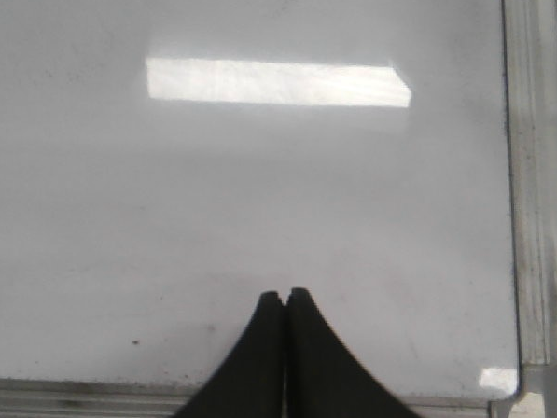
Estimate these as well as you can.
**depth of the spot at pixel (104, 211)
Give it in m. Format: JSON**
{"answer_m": 0.149}

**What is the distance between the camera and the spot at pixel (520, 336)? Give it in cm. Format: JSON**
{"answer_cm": 14.7}

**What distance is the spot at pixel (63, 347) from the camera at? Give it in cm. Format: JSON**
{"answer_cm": 14.2}

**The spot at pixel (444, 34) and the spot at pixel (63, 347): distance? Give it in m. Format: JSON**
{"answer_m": 0.165}

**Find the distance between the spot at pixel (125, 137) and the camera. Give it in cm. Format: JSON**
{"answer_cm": 15.2}

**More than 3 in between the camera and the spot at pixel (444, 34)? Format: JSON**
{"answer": true}

